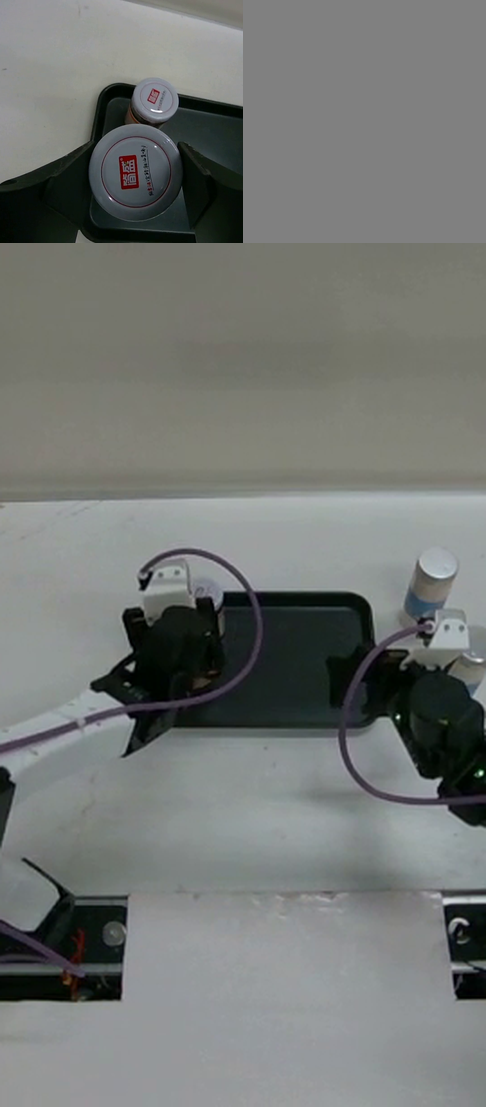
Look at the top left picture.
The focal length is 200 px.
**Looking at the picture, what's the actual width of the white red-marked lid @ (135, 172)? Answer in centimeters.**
5.9 cm

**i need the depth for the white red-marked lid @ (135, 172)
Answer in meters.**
0.123 m

